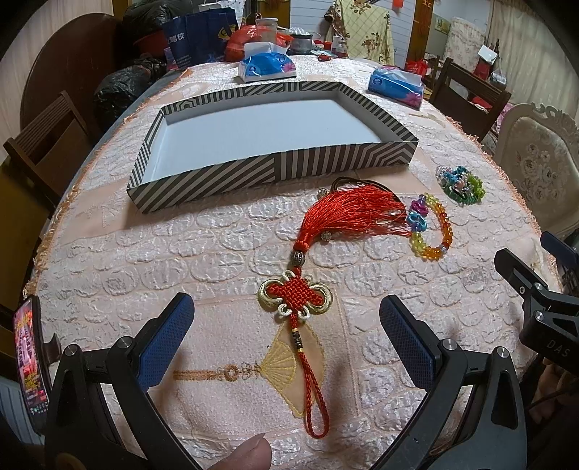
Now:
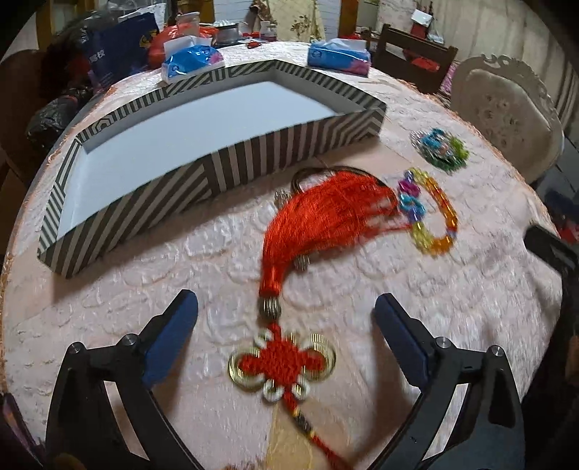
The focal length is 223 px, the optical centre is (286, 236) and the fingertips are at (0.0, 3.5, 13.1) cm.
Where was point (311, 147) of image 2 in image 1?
[352, 162]
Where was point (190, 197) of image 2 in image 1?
[259, 179]
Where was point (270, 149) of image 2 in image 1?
[321, 158]
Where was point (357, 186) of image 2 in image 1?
[377, 196]
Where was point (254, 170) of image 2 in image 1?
[307, 170]
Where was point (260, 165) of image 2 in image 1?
[312, 168]
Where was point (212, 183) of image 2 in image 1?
[277, 173]
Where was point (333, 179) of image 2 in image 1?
[361, 188]
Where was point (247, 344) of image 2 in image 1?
[276, 278]
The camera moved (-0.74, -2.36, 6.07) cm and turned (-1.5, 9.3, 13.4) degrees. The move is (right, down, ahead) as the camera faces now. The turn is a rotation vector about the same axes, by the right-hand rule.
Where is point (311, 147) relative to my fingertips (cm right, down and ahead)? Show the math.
Match in image 1: (352, 162)
Lens distortion: too large to triangulate
Estimated depth ≈ 16.7 cm
Right of the camera ≈ 2.0 cm
Down from the camera ≈ -7.1 cm
Offset = (right, down, depth) - fingertips = (2.0, -7.1, 16.7) - (0.0, 3.5, 13.1) = (2.0, -10.6, 3.6) cm
Between the fingers? no
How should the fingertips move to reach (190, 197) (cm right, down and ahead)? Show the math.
Match in image 1: (259, 179)
Lens distortion: too large to triangulate
Estimated depth ≈ 13.9 cm
Right of the camera ≈ -6.4 cm
Down from the camera ≈ -2.6 cm
Offset = (right, down, depth) - fingertips = (-6.4, -2.6, 13.9) - (0.0, 3.5, 13.1) = (-6.4, -6.1, 0.8) cm
Between the fingers? no
